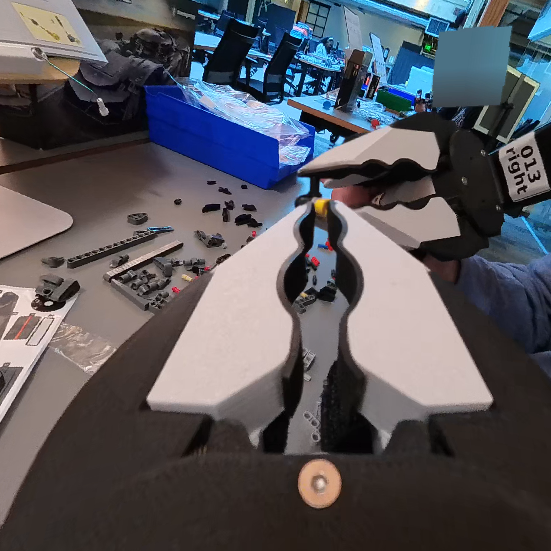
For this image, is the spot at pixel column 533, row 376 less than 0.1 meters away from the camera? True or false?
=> true
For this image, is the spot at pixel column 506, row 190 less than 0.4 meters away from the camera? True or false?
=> true
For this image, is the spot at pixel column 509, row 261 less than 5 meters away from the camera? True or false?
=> true
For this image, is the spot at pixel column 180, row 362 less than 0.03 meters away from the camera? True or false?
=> false
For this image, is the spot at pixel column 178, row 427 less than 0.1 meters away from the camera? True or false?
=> true
